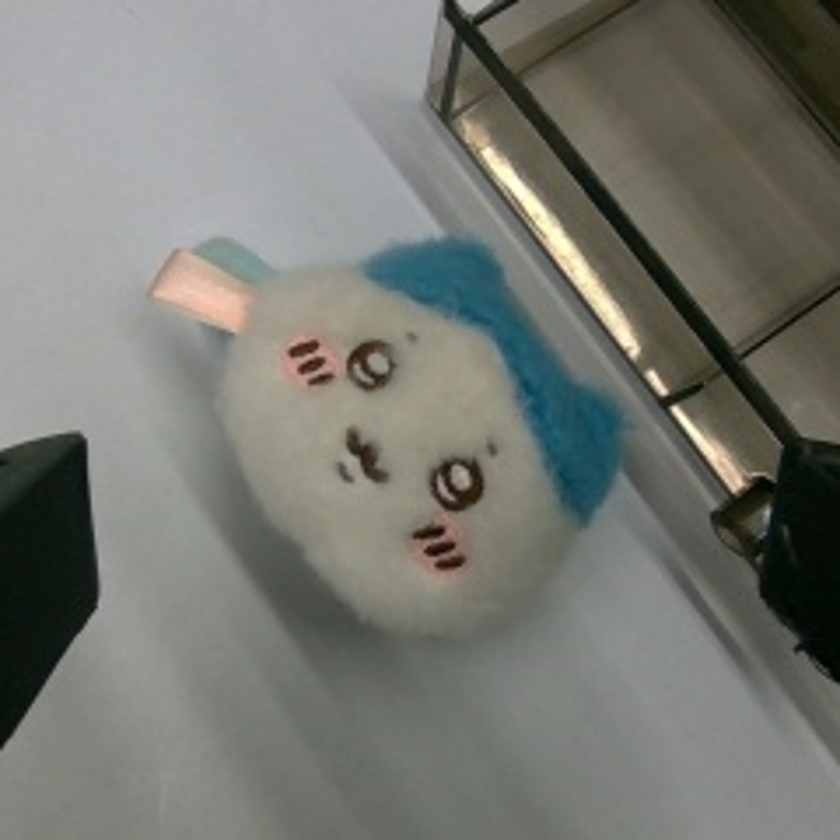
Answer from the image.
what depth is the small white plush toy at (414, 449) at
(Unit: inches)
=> 4.2 in.
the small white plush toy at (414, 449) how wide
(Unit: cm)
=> 6.3 cm.
